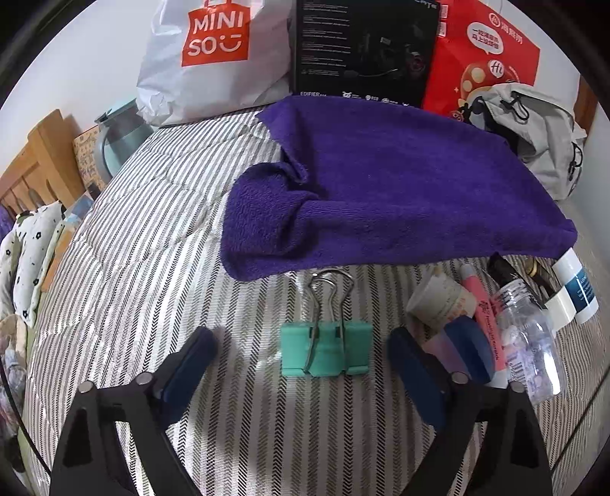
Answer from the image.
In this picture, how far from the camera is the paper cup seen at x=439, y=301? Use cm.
approximately 9.9 centimeters
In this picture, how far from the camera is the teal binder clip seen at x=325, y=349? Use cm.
approximately 9.9 centimeters
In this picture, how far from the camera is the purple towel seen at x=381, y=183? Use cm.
approximately 17.9 centimeters
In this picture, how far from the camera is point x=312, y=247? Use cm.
approximately 12.6 centimeters
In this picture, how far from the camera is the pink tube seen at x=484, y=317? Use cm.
approximately 10.6 centimeters
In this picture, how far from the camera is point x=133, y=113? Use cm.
approximately 25.6 centimeters
